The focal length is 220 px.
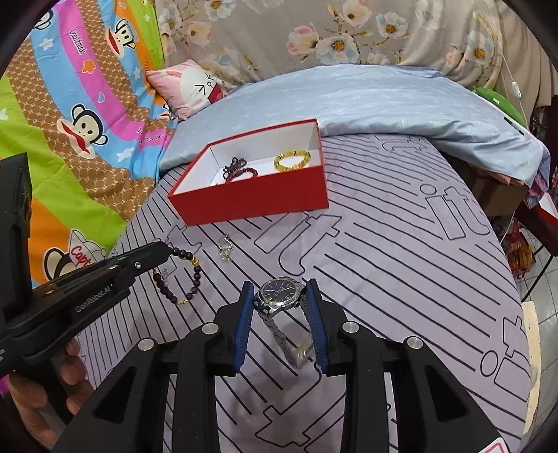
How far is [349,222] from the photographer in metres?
0.254

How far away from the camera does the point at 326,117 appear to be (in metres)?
0.411

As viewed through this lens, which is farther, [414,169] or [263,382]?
[414,169]

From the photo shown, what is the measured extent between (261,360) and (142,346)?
0.469ft

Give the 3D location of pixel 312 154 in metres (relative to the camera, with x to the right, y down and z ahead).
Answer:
(0.061, -0.152, 0.387)

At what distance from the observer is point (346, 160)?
13.49 inches

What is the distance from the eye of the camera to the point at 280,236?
0.270m

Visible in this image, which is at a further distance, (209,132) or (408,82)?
(408,82)

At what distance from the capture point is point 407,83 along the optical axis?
58.8cm

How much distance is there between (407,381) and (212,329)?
0.072m

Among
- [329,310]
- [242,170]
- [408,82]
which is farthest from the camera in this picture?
[408,82]

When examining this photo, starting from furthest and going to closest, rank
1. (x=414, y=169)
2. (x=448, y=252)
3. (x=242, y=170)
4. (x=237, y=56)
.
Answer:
(x=237, y=56), (x=242, y=170), (x=414, y=169), (x=448, y=252)

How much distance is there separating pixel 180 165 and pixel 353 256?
1.716 ft

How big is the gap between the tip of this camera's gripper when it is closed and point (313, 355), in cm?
8.3

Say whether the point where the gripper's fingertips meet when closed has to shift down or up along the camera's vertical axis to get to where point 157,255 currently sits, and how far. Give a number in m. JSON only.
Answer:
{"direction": "up", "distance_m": 0.020}

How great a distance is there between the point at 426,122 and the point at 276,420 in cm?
55.1

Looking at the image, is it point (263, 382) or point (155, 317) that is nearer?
point (263, 382)

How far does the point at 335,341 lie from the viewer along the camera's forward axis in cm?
7.0

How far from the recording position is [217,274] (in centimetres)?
25.6

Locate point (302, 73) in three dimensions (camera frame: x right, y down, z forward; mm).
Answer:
(112, -824, 876)

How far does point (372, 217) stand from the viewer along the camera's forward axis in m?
0.249

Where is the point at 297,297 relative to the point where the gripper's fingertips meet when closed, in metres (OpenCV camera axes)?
(0.008, -0.002, -0.013)

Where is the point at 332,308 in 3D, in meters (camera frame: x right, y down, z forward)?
(0.023, 0.032, 0.088)

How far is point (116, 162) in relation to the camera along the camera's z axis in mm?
484

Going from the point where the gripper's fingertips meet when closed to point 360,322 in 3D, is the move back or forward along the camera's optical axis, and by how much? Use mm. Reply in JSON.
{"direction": "forward", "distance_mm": 45}

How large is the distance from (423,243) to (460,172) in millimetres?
388

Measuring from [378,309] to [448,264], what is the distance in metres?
0.096
